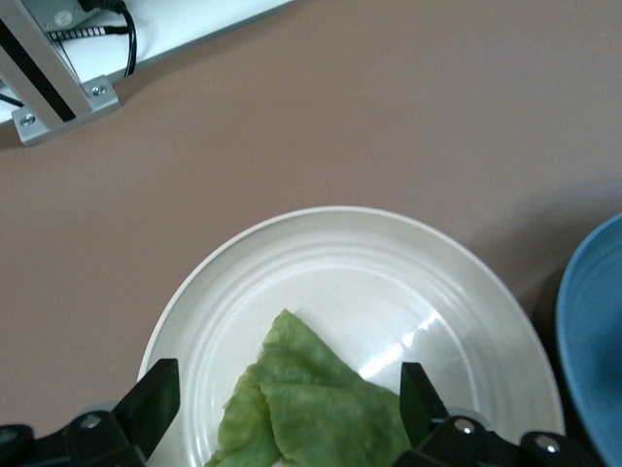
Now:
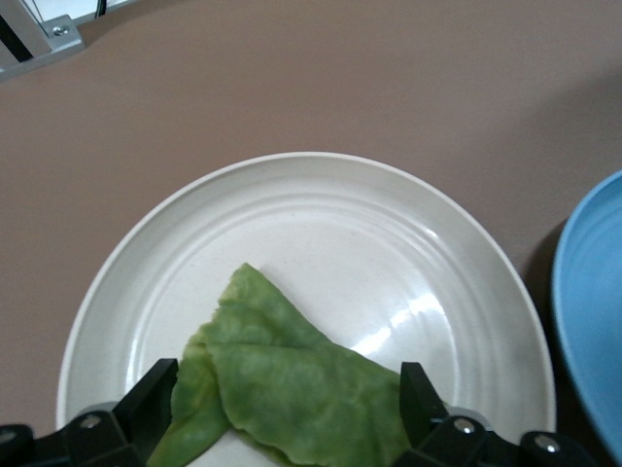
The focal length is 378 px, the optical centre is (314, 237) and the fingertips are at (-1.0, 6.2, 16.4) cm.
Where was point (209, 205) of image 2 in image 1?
[248, 257]
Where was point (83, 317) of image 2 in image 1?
[146, 366]
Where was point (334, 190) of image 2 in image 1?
[358, 238]
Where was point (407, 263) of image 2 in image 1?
[424, 302]
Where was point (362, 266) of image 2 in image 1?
[384, 306]
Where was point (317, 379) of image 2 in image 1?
[356, 414]
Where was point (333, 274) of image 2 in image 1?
[360, 315]
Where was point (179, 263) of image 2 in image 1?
[223, 309]
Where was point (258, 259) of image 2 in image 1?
[293, 303]
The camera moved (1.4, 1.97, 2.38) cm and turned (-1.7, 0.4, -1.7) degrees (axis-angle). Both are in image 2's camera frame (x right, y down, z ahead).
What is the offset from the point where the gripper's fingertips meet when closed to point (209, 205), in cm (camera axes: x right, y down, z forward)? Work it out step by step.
Same point in image 1: (248, 257)
Lens distortion: small
Without the rotation = (248, 257) rotated by (1.7, -0.4, 1.7) degrees = (245, 244)
Shift in y = 244 − 205 = 39 px
Pixels from centre = 244 − 237 = 7 px
Depth = (focal length × move down − pixels from centre × move ahead) / shift = (378 × 1.97 − 7 × 2.38) / 39 = (744.66 − 16.66) / 39 = 728 / 39 = 18.7 cm
Right of the camera = (x − centre x) × depth / focal length = (209 − 314) × 18.7 / 378 = -5.2 cm
Down from the camera = (y − centre y) × depth / focal length = (205 − 237) × 18.7 / 378 = -1.6 cm
From the fingertips = (right, down, depth) − fingertips = (-5.2, -1.6, 18.7) − (-1.0, 6.2, 16.4) = (-4.2, -7.8, 2.3) cm
Would the fingertips close on that exact spot? no
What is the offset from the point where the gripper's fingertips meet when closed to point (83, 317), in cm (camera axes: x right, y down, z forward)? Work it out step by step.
Same point in image 1: (146, 366)
Lens distortion: small
Without the rotation = (146, 366) rotated by (1.7, -0.4, 1.7) degrees = (141, 349)
Shift in x = 141 − 83 = 58 px
Pixels from centre = 141 − 314 = -173 px
Depth = (focal length × move right − pixels from centre × move ahead) / shift = (378 × 1.4 − (-173) × 2.38) / 58 = (529.2 − (-411.74)) / 58 = 940.94 / 58 = 16.2 cm
Right of the camera = (x − centre x) × depth / focal length = (83 − 314) × 16.2 / 378 = -9.9 cm
Down from the camera = (y − centre y) × depth / focal length = (317 − 237) × 16.2 / 378 = 3.4 cm
From the fingertips = (right, down, depth) − fingertips = (-9.9, 3.4, 16.2) − (-1.0, 6.2, 16.4) = (-8.9, -2.8, -0.2) cm
Would the fingertips close on that exact spot? no
